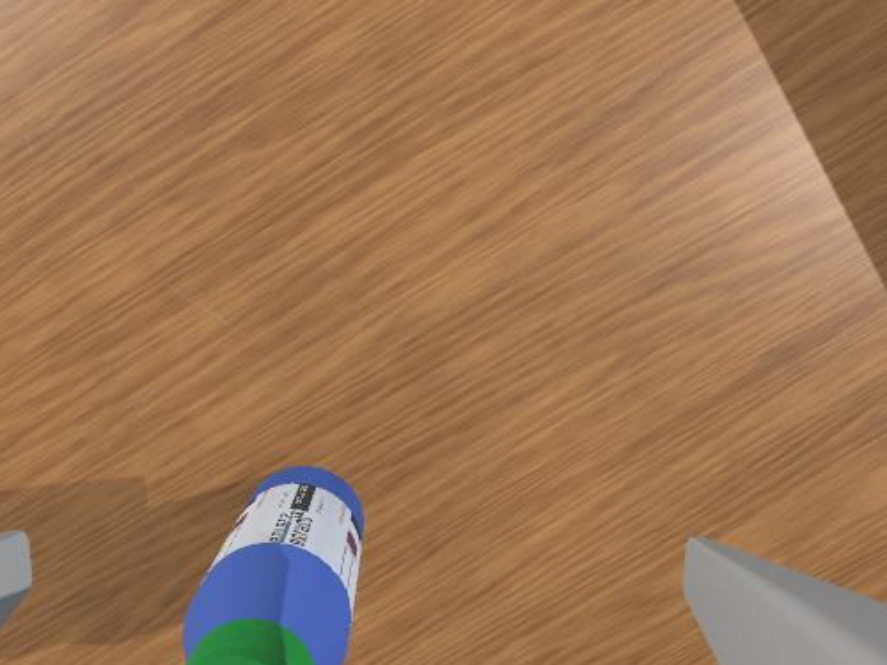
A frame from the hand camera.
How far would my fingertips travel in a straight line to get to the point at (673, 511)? My estimate: 163 mm.
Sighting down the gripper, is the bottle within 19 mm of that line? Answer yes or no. no
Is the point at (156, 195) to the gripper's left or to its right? Pretty sure it's left.
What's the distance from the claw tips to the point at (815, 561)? 206 mm in a straight line.
